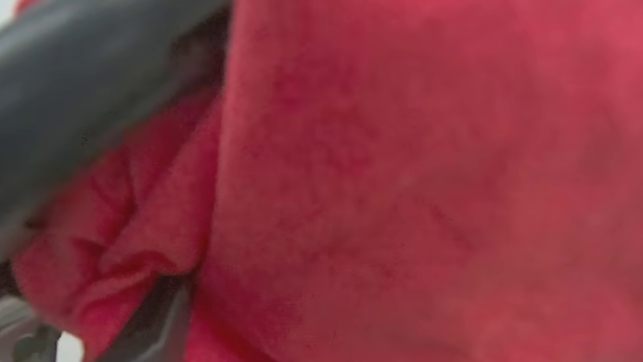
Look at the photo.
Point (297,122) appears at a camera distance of 2.5 in.
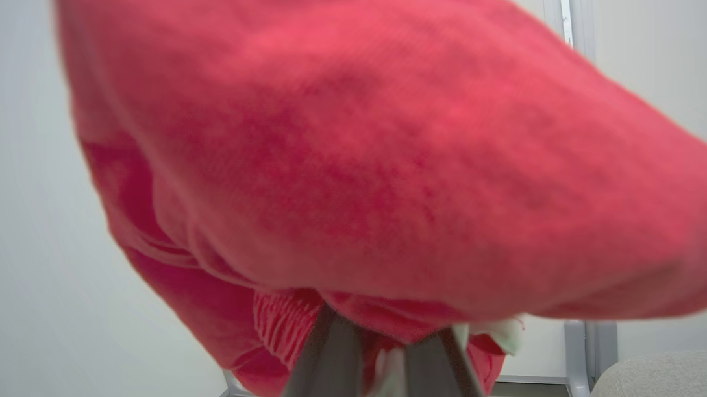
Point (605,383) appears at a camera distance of 16.2 in.
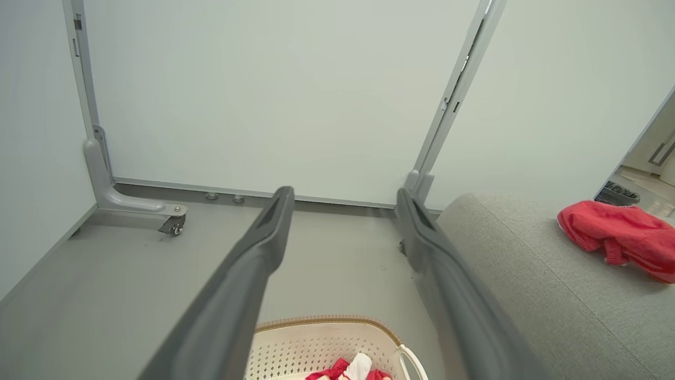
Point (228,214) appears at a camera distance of 33.4 in.
